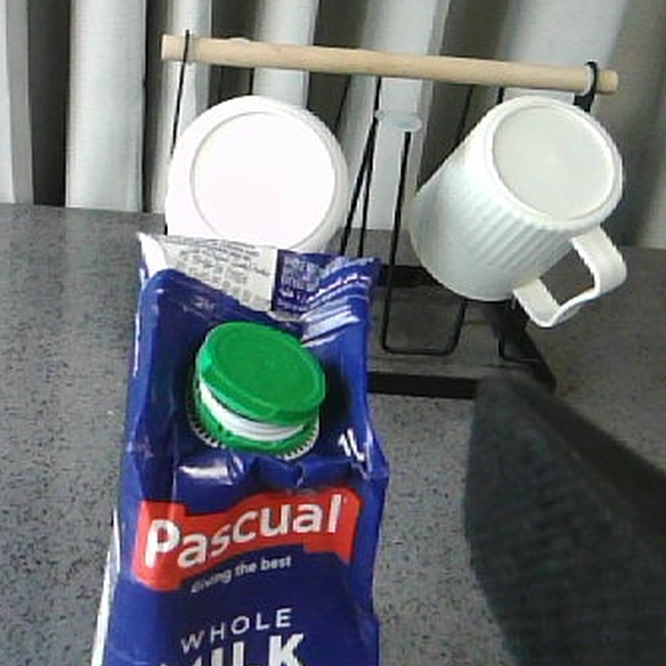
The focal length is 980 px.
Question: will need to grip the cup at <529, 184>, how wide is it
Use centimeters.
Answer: My estimate is 9.8 cm.

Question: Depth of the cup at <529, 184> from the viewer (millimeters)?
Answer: It's roughly 466 mm from the lens.

